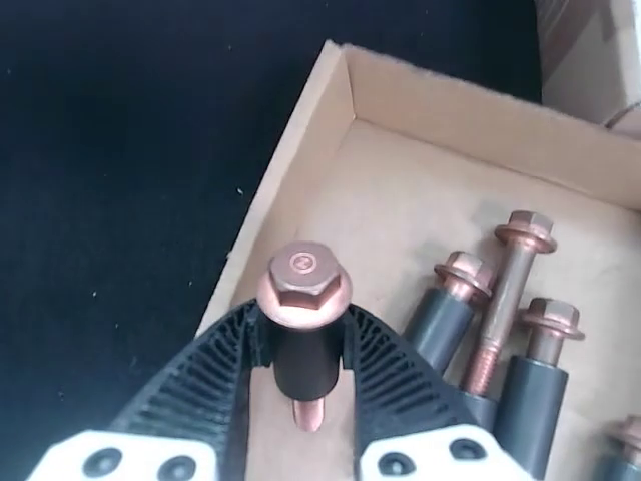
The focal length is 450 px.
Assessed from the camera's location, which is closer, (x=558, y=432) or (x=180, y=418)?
(x=180, y=418)

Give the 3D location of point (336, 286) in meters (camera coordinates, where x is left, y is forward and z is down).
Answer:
(-0.005, 0.111, 0.013)

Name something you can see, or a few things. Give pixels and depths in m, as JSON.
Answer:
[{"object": "black sleeve", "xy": [305, 370], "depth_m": 0.119}, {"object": "bolt", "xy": [302, 284], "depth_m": 0.108}, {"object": "cardboard box", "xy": [451, 111], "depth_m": 0.151}]

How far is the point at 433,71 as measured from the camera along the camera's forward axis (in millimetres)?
187

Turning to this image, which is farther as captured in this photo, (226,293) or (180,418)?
(226,293)

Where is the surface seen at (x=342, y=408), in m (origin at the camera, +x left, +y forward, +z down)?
(-0.009, 0.153, 0.059)

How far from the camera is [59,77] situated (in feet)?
0.649

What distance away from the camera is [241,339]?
10.8 cm

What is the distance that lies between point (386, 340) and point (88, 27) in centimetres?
19.0

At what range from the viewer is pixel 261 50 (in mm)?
195

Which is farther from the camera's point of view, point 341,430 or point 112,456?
point 341,430

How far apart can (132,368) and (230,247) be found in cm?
5.6

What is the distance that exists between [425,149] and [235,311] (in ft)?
0.322

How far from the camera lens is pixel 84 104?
194mm

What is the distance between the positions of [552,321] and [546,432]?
0.108 feet

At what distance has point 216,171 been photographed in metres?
0.183

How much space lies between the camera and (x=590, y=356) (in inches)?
6.01

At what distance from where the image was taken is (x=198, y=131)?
7.38 inches
